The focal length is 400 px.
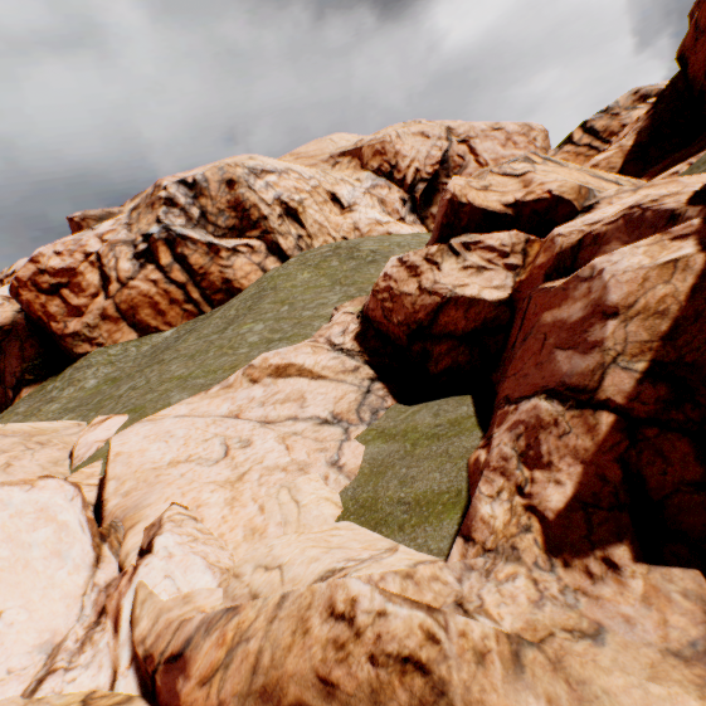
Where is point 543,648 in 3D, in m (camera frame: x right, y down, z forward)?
(1.81, 2.81, 3.82)

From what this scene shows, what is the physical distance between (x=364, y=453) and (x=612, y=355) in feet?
21.7

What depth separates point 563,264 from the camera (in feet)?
33.2

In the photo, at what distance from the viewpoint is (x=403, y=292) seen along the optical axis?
552 inches

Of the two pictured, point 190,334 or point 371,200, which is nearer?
point 190,334

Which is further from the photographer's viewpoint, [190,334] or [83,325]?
[83,325]

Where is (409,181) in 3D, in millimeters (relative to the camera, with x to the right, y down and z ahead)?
(7549, -22913, 54223)

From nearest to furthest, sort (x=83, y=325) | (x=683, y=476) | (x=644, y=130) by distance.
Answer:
(x=683, y=476)
(x=644, y=130)
(x=83, y=325)

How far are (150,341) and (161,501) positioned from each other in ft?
102

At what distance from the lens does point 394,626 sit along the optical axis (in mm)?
4366

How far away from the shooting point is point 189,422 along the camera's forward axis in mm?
12700

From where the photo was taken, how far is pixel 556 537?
5.39 m

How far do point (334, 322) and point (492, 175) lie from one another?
895cm

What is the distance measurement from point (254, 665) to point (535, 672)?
3.23 metres

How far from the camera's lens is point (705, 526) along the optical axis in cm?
465

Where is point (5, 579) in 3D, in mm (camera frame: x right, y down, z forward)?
(-5879, 3831, 6722)

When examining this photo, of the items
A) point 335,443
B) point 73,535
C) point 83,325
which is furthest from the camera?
point 83,325

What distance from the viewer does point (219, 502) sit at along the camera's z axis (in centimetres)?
927

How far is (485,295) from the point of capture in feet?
39.2

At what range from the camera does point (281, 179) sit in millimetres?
42953

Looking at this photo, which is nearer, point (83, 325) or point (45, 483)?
point (45, 483)

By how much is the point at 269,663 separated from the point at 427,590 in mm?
2087

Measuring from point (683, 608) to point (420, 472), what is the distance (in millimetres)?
5373
